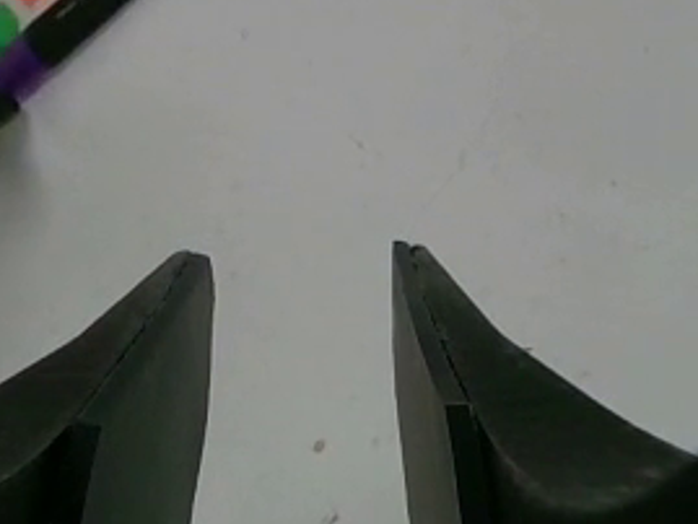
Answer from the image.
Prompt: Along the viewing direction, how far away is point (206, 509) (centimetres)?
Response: 42.1 centimetres or so.

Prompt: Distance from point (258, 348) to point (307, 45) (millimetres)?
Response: ~124 millimetres

